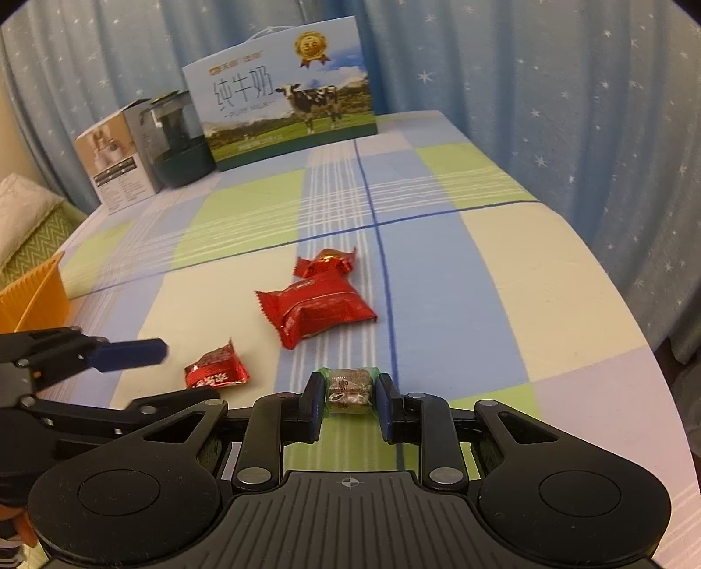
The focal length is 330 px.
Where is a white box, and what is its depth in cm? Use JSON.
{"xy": [118, 166], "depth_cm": 45.6}
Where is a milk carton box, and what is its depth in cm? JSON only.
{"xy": [285, 114], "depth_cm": 43.6}
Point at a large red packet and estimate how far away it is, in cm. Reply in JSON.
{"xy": [316, 309], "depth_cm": 19.7}
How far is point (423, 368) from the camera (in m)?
0.18
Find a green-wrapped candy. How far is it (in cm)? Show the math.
Pixel: (349, 391)
Edge pixels: (348, 368), (348, 414)
Size in the image = 414 - 368 = 46 px
Real size ~ 1.9 cm
Depth = focal length * real size / size in the image = 330 * 1.9 / 46 = 13.6 cm
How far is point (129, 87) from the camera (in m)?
0.66
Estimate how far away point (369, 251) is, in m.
0.26
